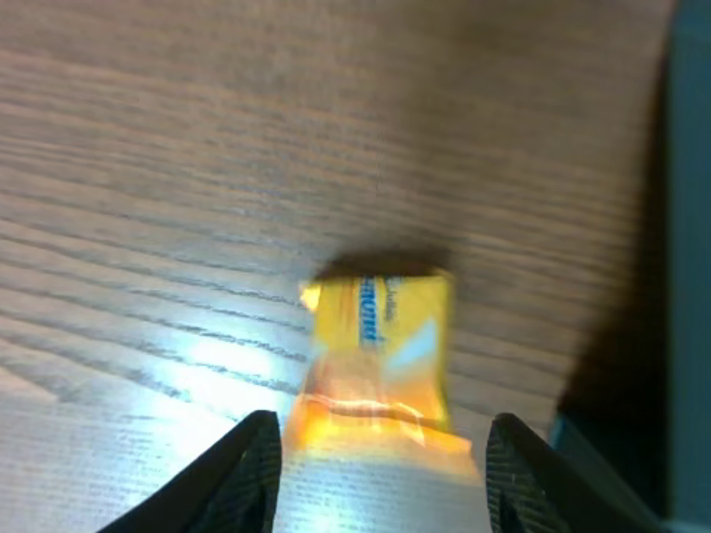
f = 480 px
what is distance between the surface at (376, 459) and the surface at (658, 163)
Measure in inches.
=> around 7 inches
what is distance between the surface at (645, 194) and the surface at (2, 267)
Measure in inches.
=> around 11 inches
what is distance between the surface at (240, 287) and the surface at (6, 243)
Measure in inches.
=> around 4 inches
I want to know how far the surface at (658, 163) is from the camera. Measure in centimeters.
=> around 19 centimeters
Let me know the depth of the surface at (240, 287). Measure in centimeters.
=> around 20 centimeters
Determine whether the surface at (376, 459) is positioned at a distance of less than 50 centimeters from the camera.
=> yes
